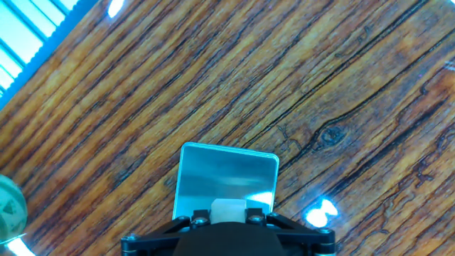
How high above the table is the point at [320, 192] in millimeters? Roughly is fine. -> 0 millimetres
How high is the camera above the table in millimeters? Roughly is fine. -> 347 millimetres
